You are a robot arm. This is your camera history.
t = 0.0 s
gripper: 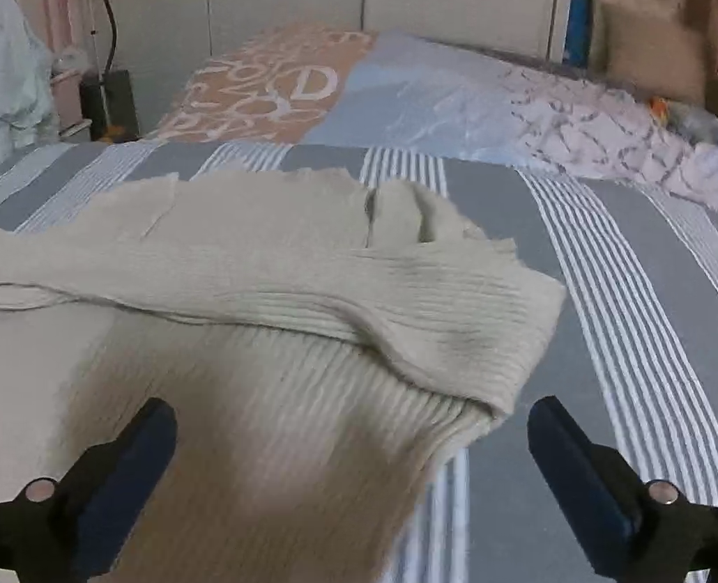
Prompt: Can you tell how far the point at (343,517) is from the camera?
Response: 16.5 centimeters

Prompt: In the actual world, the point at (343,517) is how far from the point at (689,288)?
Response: 35.1 centimeters

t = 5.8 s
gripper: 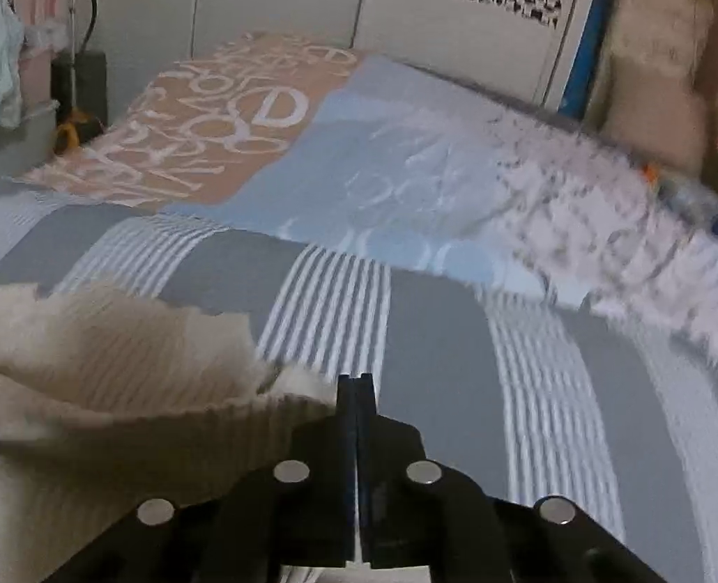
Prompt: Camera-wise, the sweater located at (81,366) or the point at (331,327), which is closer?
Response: The sweater located at (81,366)

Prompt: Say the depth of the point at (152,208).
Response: 70.4 centimeters

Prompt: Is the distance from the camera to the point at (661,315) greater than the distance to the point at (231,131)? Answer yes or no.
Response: No

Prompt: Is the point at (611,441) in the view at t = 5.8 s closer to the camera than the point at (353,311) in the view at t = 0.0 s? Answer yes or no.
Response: No

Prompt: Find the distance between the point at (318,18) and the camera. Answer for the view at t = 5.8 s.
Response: 187.2 centimeters

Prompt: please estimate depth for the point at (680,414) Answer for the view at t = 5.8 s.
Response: 30.4 centimeters

